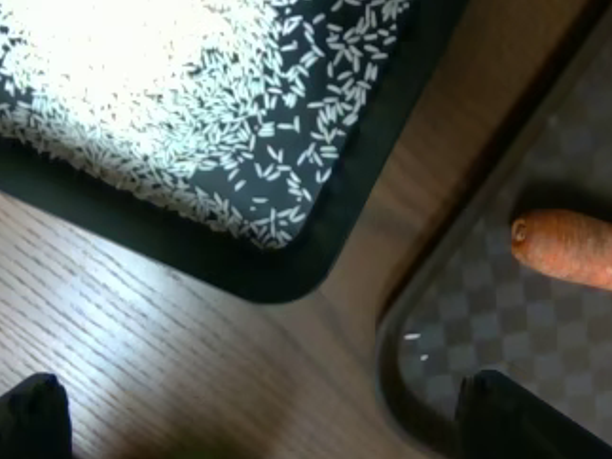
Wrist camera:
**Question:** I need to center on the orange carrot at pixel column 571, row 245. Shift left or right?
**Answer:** Right

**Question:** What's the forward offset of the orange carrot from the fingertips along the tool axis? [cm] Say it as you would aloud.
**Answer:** Fourteen centimetres

